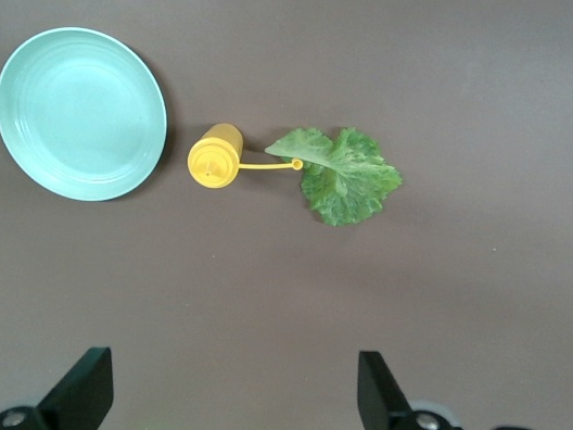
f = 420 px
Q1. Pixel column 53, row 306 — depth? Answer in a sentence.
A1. The estimated depth of pixel column 53, row 306 from the camera is 58 cm.

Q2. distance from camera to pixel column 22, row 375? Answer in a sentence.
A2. From the lens, pixel column 22, row 375 is about 61 cm away.

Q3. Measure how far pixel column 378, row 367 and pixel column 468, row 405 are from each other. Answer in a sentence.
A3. Measured point to point, pixel column 378, row 367 and pixel column 468, row 405 are 63 cm apart.

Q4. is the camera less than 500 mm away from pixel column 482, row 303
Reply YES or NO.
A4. NO

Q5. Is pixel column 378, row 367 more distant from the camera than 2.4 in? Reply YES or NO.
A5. YES

